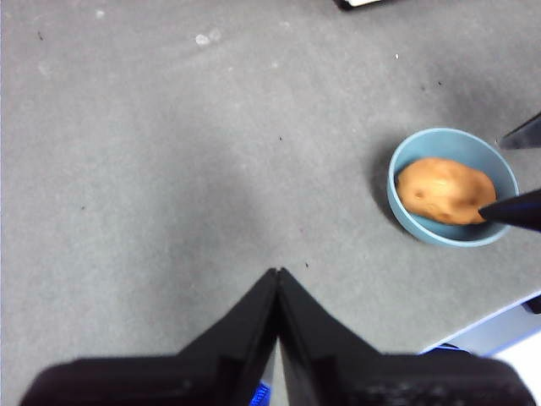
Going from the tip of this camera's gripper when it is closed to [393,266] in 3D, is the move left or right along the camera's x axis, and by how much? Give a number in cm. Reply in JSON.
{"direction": "right", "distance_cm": 11.5}

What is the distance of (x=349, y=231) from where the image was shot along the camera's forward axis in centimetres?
39.5

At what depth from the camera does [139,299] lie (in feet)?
1.177

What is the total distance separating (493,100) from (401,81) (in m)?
0.112

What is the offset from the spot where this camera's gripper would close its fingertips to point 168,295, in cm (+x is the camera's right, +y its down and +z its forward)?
(-10.2, 5.7, 23.8)

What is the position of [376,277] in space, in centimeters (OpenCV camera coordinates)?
(9.8, 7.3, 37.8)

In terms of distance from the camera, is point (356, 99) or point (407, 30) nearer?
point (356, 99)

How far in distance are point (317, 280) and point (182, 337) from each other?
136 mm

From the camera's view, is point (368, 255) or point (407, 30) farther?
point (407, 30)

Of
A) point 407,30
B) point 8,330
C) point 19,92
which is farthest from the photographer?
point 407,30

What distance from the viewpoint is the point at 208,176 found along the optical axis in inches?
16.14

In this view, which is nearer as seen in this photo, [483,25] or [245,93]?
[245,93]

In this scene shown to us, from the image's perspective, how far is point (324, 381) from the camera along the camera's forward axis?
61 millimetres

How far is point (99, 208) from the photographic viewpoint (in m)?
0.391

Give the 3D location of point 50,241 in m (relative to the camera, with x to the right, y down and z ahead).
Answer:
(-0.220, 0.037, 0.376)

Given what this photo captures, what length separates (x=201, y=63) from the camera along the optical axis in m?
0.467

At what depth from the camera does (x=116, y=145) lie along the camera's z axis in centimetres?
41.9

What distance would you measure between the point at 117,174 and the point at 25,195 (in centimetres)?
9.1

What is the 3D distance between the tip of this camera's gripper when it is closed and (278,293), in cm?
1.4

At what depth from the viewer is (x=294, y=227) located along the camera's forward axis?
0.393 m

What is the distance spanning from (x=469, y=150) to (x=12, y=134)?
0.483m

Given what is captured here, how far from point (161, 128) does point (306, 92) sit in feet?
0.568

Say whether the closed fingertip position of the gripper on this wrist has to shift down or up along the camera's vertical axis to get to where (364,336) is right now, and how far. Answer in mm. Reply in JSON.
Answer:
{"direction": "down", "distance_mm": 93}

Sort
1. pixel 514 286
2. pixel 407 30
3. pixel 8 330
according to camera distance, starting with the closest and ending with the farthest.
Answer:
pixel 8 330, pixel 514 286, pixel 407 30

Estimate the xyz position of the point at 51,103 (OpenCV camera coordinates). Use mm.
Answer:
(-254, -113, 435)

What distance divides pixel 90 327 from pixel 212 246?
0.129 meters

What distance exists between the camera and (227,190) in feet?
1.329
